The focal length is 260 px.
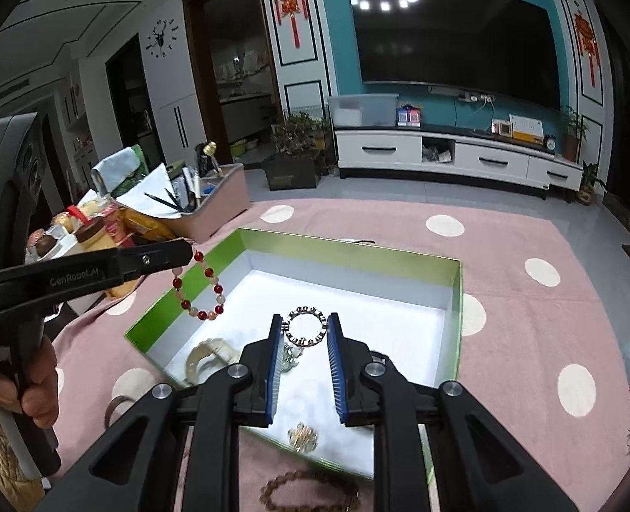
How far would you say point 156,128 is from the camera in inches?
93.77

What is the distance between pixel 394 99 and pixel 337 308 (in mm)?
1608

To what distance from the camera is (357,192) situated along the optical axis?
163.5 centimetres

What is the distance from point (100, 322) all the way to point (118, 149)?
3.765m

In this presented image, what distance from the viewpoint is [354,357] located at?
87 millimetres

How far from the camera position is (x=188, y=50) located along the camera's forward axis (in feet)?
5.589

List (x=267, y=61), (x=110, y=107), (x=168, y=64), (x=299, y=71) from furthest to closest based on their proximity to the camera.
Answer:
(x=267, y=61) → (x=110, y=107) → (x=168, y=64) → (x=299, y=71)

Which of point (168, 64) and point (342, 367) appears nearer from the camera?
point (342, 367)

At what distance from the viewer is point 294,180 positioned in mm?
1785

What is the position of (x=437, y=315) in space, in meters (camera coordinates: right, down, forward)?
(0.137, 0.066, 0.260)

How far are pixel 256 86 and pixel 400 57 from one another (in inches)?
110.18

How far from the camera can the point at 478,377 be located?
0.625 feet

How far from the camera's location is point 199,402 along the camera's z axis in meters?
0.061

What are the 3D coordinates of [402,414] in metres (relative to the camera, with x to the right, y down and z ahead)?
(0.024, 0.043, 0.058)

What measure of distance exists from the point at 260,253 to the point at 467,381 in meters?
0.290

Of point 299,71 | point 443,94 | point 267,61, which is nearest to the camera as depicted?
point 443,94

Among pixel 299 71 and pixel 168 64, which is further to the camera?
pixel 168 64

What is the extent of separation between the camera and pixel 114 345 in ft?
0.870

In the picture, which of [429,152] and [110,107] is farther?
[110,107]

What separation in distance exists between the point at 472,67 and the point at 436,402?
6.922 feet

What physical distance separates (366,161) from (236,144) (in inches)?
77.63

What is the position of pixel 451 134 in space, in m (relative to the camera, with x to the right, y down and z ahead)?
(0.911, -0.804, 1.387)

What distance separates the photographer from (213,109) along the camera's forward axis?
223.2 centimetres
